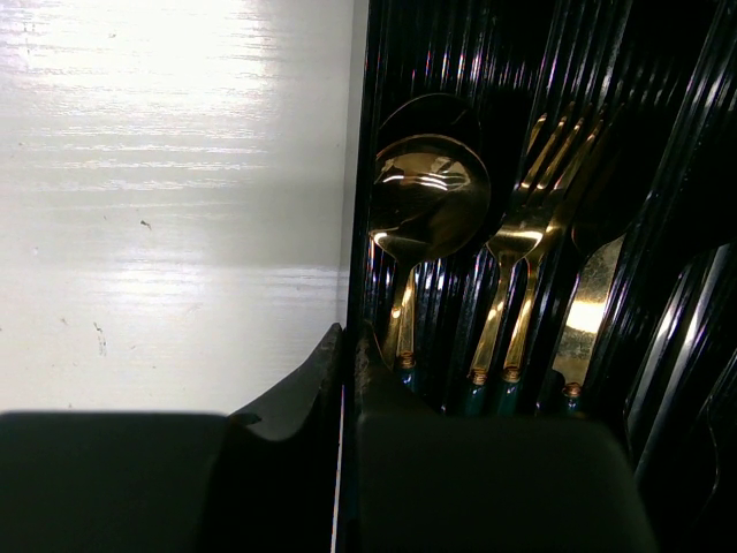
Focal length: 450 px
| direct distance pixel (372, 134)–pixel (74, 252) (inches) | 4 |
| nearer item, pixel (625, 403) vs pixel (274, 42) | pixel (274, 42) |
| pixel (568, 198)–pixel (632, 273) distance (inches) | 2 |
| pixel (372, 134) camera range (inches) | 5 |
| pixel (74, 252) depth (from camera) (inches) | 6 |
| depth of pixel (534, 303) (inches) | 7 |
